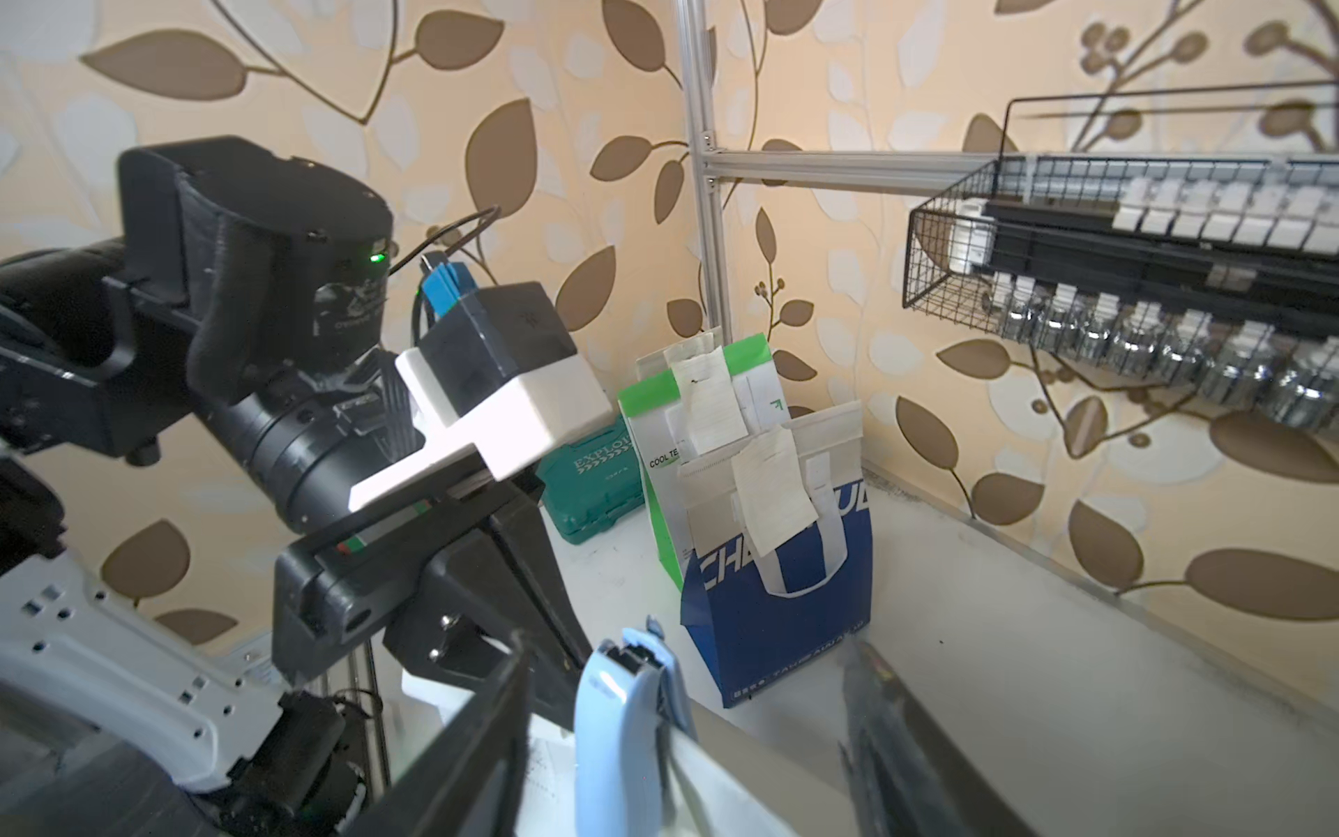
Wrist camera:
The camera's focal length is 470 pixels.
Please report the distance between the lens and the pale cream lined paper receipt at x=774, y=498.
437 mm
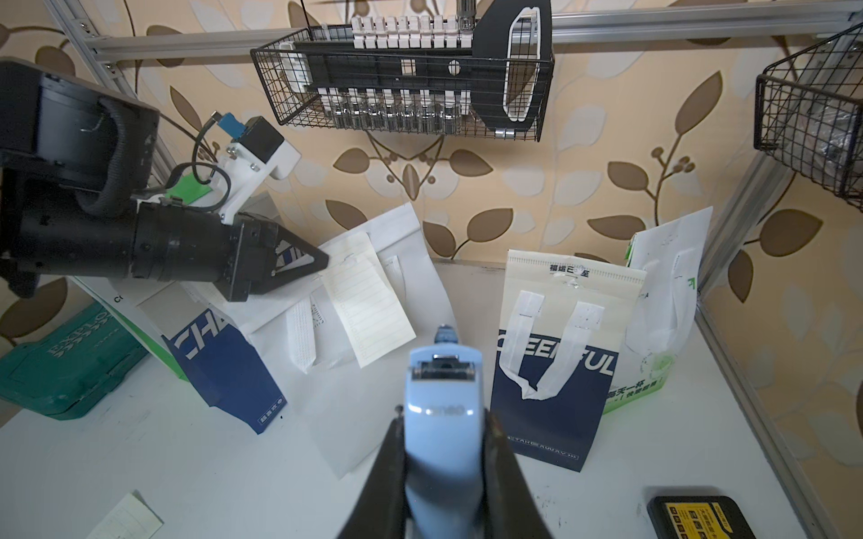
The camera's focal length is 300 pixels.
Please report the distance between the lens and the pale cream lined paper receipt at x=375, y=322.
341 mm
